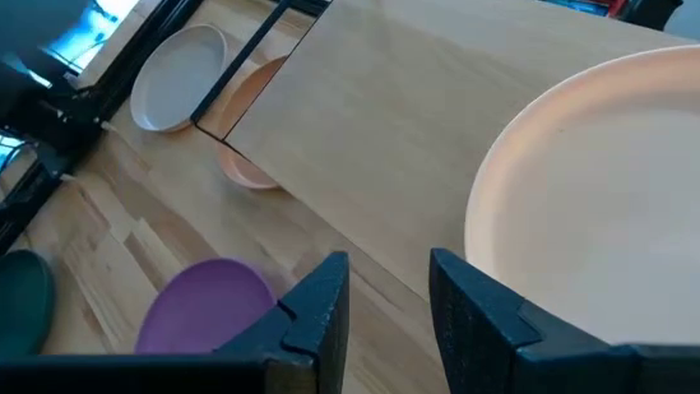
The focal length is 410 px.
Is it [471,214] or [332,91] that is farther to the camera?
[332,91]

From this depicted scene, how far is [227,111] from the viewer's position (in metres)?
0.557

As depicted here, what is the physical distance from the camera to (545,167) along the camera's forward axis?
0.213m

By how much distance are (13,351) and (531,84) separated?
0.730 meters

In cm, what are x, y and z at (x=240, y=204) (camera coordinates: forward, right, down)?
(50.7, -13.5, 0.9)

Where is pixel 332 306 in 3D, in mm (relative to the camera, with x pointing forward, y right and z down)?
(73, -3, 19)

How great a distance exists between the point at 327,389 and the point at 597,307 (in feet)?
0.577

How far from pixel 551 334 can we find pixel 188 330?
1.565ft

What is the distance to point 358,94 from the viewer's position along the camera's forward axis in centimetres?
29.8

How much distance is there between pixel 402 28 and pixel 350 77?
5.2cm

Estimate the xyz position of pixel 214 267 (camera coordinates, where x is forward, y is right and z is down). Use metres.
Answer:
(0.459, -0.151, 0.078)

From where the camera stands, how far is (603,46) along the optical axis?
23.5 cm

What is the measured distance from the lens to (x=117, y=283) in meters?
0.548

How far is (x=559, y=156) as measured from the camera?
8.32 inches

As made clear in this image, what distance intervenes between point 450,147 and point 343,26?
0.147m

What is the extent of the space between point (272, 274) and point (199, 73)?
0.360 meters

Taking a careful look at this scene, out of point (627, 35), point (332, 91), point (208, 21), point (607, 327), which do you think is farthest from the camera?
point (208, 21)

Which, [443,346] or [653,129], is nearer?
[443,346]

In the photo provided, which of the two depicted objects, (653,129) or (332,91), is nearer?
(653,129)

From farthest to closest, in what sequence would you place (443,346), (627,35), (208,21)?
(208,21) > (627,35) > (443,346)

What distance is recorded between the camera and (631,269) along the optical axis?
0.193 metres

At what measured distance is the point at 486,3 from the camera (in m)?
0.281

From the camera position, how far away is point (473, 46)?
0.894 feet
